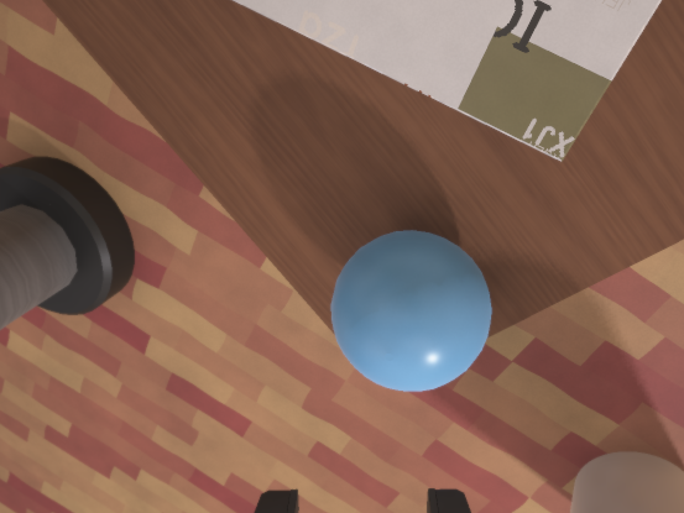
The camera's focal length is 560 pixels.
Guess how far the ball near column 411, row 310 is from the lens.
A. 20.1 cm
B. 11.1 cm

A.

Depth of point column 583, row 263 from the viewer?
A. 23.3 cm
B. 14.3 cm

A.

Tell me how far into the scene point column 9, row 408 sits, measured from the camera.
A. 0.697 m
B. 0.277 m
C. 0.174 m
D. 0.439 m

D.

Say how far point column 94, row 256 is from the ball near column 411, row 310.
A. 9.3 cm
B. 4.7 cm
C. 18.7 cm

C.

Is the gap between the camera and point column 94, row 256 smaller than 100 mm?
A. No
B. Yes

A.

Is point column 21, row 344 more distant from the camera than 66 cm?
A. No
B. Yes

A.

